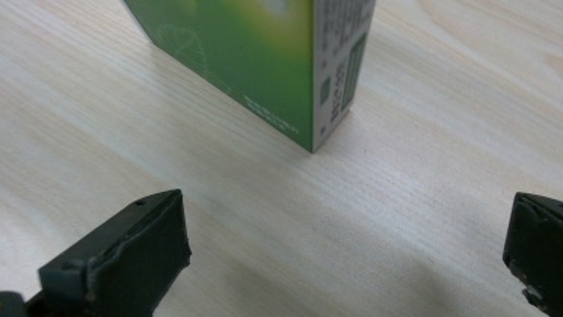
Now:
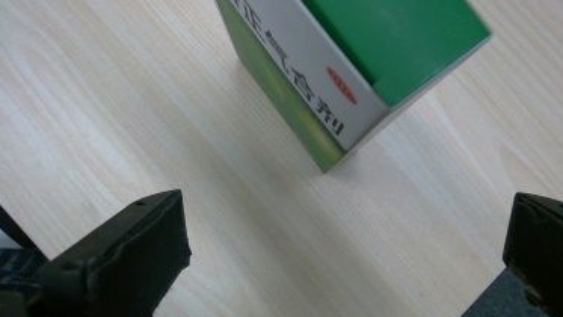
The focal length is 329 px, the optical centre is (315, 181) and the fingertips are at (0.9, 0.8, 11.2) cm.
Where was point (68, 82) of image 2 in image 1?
out of view
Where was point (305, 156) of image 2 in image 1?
[276, 137]
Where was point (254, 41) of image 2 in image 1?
out of view
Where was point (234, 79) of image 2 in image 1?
[148, 66]
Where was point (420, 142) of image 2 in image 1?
[434, 78]
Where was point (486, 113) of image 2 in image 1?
[504, 25]
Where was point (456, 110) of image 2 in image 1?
[464, 30]
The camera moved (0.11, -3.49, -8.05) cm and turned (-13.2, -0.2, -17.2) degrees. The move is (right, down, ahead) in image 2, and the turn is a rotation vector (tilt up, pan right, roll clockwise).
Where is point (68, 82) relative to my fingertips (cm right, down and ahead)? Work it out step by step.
Same point in image 1: out of view, so can't triangulate
Depth ≈ 19.2 cm
Right of the camera ≈ -14.6 cm
Down from the camera ≈ -5.9 cm
From the fingertips = (right, down, depth) − fingertips = (-14.6, -5.9, 19.2) − (0.9, 0.8, 11.2) = (-15.5, -6.7, 8.0) cm
Between the fingers? no
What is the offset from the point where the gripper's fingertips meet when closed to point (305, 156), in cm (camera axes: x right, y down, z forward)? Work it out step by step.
Same point in image 1: (276, 137)
Lens distortion: small
With the camera's turn undone = (276, 137) rotated by (13.2, 0.2, 17.2) degrees = (302, 47)
Disparity in y = 47 − 156 = -109 px
Pixels from centre = 47 − 181 = -134 px
Depth = (focal length × move down − pixels from centre × move ahead) / disparity = (329 × (-3.49) − (-134) × (-8.05)) / (-109) = (-1148.21 − 1078.7) / (-109) = -2226.91 / (-109) = 20.4 cm
Right of the camera = (x − centre x) × depth / focal length = (305 − 315) × 20.4 / 329 = -0.6 cm
Down from the camera = (y − centre y) × depth / focal length = (156 − 181) × 20.4 / 329 = -1.6 cm
From the fingertips = (right, down, depth) − fingertips = (-0.6, -1.6, 20.4) − (0.9, 0.8, 11.2) = (-1.5, -2.4, 9.2) cm
Between the fingers? no
